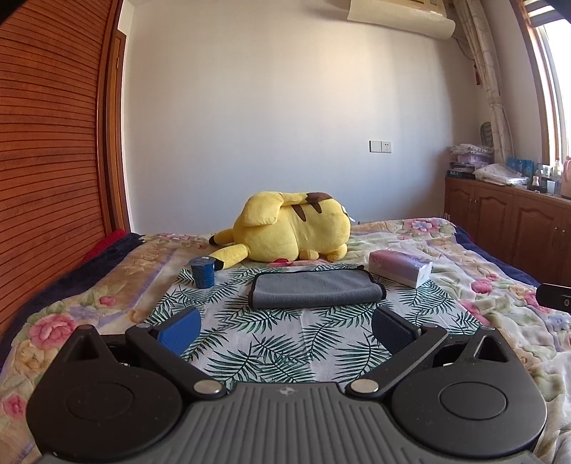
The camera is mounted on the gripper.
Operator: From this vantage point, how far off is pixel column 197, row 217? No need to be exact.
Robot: 6 feet
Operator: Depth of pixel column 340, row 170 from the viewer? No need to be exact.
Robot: 6 feet
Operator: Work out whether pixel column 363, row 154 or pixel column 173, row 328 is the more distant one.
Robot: pixel column 363, row 154
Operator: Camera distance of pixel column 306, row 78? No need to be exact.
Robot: 5 feet
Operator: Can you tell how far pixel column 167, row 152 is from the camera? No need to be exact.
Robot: 6 feet
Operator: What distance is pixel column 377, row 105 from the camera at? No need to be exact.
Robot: 5 feet
